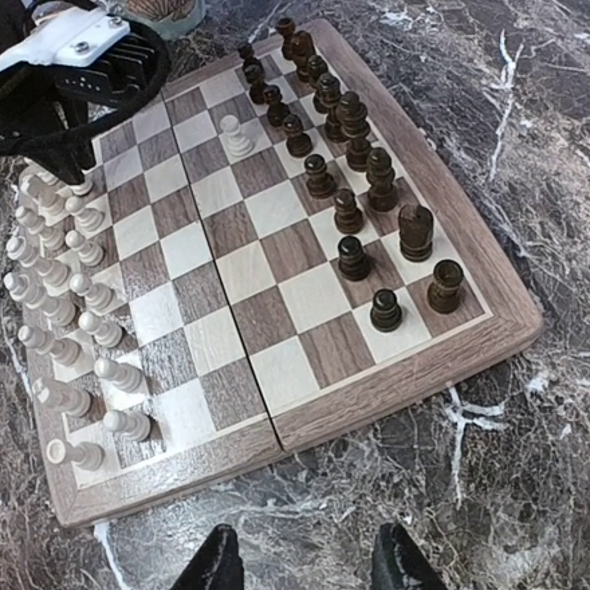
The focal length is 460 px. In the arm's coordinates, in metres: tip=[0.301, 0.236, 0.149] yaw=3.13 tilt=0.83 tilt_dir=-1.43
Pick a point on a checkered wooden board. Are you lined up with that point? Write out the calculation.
Checkered wooden board: pixel (256, 345)
Where the gripper would land if lowered vertically: (350, 510)
Offset right in the image ≈ -0.044 m
Offset up in the image ≈ 0.083 m
Image right, in the arm's axes = (cos(yaw), sin(yaw)) = (cos(3.13), sin(3.13)) = (-1.000, 0.012)
Image up, in the arm's axes = (-sin(yaw), cos(yaw)) = (-0.012, -1.000)
Move = offset right × image right + offset up × image up = -0.044 × (-1.000, 0.012) + 0.083 × (-0.012, -1.000) = (0.043, -0.084) m
Target = tip + move = (0.301, 0.236) + (0.043, -0.084) = (0.344, 0.152) m
Distance to move = √(0.043² + (-0.084)²) = 0.094 m
Lined up (within 0.02 m)? 0.094 ≥ 0.02, so no
